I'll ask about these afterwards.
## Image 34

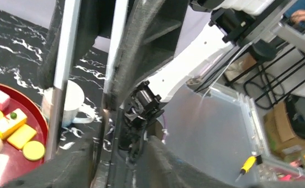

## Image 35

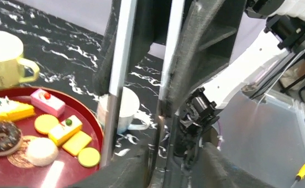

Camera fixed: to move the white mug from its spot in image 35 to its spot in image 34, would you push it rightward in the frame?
no

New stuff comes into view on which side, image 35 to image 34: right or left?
right

